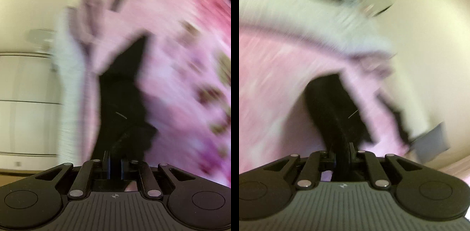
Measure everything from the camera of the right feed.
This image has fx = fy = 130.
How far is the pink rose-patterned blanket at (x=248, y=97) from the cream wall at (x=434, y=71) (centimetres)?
141.1 cm

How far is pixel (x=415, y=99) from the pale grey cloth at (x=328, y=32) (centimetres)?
90.3 cm

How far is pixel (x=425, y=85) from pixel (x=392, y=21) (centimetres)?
82.6 cm

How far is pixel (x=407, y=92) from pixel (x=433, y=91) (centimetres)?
30.1 cm

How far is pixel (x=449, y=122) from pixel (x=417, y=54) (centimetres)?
74.9 cm

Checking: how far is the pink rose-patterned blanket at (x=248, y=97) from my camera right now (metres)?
0.251 m

